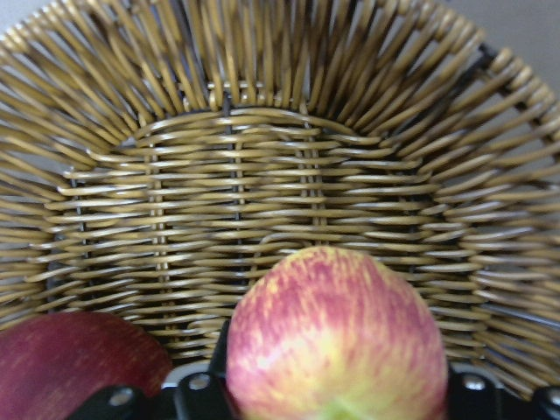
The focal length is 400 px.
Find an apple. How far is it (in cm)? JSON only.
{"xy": [333, 339], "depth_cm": 9.7}
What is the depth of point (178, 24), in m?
0.159
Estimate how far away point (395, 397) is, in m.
0.098
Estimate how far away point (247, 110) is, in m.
0.184
